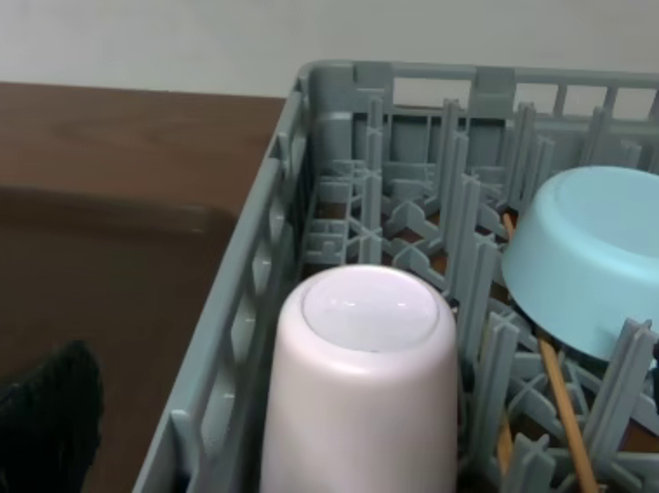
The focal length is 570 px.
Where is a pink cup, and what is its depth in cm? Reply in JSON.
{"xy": [362, 374], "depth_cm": 15.6}
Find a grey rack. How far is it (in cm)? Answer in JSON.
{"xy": [251, 322], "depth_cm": 24.3}
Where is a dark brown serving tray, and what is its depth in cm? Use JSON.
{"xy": [7, 268], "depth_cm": 36.1}
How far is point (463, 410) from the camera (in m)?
0.261
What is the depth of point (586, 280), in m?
0.253
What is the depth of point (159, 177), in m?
0.468
